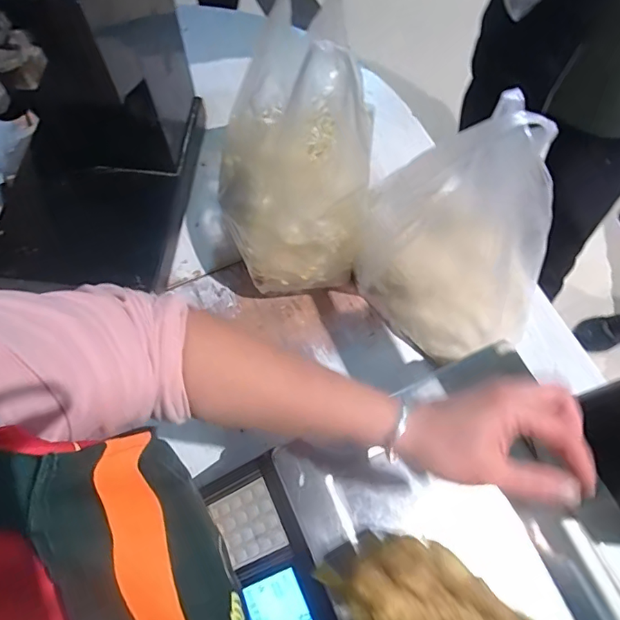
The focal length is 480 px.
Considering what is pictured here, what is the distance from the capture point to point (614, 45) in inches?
27.13

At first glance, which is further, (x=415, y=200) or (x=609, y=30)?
(x=609, y=30)

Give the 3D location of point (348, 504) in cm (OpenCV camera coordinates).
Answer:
(3.8, 18.9, 46.9)

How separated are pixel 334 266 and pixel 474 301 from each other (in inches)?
7.50

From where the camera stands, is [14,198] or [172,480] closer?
[172,480]

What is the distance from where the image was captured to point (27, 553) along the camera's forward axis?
20.1 cm

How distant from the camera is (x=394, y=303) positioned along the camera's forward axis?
68.6cm

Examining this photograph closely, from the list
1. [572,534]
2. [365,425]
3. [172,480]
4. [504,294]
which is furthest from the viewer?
[504,294]

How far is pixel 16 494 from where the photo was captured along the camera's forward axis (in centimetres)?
20.0

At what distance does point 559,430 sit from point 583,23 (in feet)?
2.098

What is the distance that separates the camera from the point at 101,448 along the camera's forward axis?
25.6cm

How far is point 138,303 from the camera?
346mm

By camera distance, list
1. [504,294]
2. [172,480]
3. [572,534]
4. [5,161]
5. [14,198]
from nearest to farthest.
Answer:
[172,480]
[572,534]
[504,294]
[14,198]
[5,161]

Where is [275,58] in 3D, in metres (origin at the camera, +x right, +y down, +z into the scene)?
(-0.039, -0.286, 0.536)

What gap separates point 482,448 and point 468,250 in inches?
13.47

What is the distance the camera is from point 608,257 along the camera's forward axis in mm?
1557

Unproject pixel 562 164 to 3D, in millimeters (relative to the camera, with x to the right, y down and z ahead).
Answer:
(468, -270, 887)

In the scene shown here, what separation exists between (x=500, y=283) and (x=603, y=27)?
406mm

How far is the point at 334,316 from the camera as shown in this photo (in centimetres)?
70.0

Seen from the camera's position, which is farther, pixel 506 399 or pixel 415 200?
pixel 415 200

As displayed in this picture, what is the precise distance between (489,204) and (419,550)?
0.356 metres

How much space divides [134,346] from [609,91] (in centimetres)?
82.1

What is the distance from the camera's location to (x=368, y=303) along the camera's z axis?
71.4cm
